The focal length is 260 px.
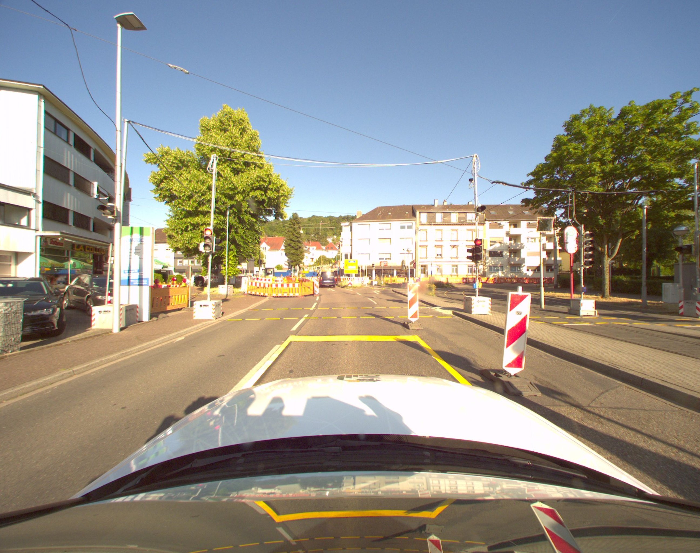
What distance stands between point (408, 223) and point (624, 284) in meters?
33.5

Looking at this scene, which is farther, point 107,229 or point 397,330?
point 107,229

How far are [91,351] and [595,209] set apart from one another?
22.9m

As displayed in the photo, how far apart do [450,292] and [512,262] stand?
109ft

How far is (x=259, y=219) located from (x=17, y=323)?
54.9ft

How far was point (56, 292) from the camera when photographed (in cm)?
699

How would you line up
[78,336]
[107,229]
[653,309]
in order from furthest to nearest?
1. [107,229]
2. [653,309]
3. [78,336]

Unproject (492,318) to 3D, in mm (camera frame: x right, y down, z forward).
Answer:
(4474, 1388, 8517)

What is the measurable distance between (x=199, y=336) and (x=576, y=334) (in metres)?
9.47

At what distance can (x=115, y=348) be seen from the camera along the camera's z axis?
549 centimetres

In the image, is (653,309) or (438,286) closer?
(653,309)

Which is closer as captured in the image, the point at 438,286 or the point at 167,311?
the point at 167,311

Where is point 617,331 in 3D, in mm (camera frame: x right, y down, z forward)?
(7263, 1544, 7252)

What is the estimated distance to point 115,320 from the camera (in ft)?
24.1

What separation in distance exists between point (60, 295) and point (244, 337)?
5347mm

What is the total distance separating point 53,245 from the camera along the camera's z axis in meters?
16.0

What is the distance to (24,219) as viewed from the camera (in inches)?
581

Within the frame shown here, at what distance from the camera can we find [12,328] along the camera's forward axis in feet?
16.0

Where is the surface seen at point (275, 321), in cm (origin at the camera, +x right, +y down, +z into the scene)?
(-264, 153, 872)

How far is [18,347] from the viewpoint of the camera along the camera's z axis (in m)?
4.97

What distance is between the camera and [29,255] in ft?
48.5

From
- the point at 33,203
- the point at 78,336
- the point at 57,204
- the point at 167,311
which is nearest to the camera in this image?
the point at 78,336

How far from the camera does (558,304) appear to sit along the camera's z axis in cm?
1468
